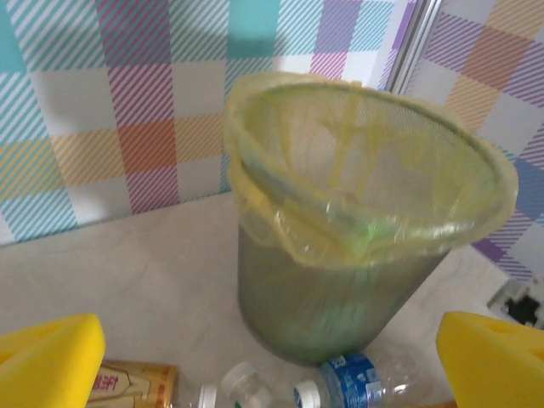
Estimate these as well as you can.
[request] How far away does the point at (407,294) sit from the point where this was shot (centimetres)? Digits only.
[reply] 34
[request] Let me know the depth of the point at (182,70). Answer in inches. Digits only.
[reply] 19
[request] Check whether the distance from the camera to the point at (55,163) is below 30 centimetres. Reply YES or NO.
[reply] NO.
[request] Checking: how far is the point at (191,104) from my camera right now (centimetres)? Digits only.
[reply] 53
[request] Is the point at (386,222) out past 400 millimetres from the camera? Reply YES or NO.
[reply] NO.
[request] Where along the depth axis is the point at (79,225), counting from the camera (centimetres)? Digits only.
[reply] 55
